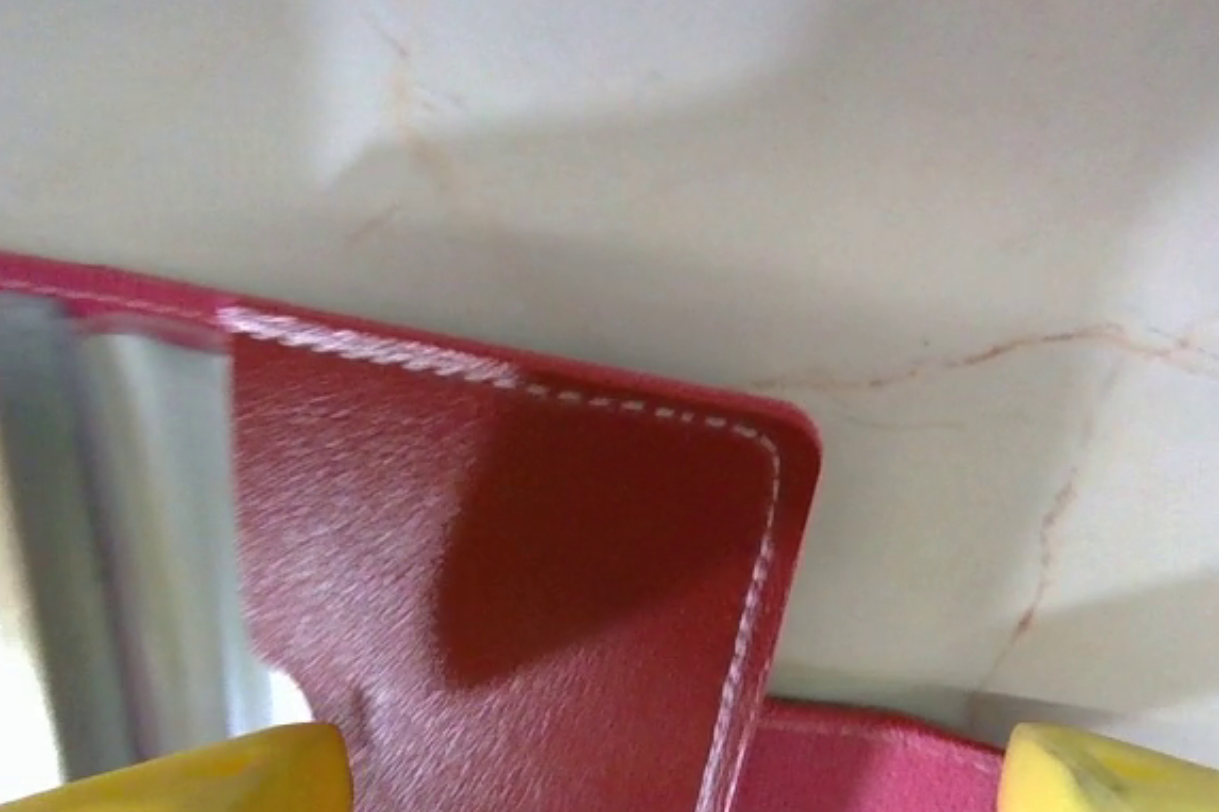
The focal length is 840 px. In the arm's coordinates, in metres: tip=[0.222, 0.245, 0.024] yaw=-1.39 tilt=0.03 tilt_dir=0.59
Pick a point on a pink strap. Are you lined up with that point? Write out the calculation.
Pink strap: pixel (885, 783)
Spot straight below the gripper: (677, 743)
Offset right in the picture ≈ 0.027 m
Offset up in the picture ≈ -0.010 m
Picture right, in the arm's axes = (cos(yaw), sin(yaw)) = (cos(-1.39), sin(-1.39)) = (0.180, -0.984)
Picture up, in the arm's axes = (-sin(yaw), cos(yaw)) = (0.984, 0.180)
Move = offset right × picture right + offset up × picture up = 0.027 × (0.180, -0.984) + (-0.010) × (0.984, 0.180) = (-0.005, -0.028) m
Target = tip + move = (0.222, 0.245) + (-0.005, -0.028) = (0.217, 0.217) m
Distance to move = √((-0.005)² + (-0.028)²) = 0.028 m
Lined up (within 0.02 m)? 0.028 ≥ 0.02, so no
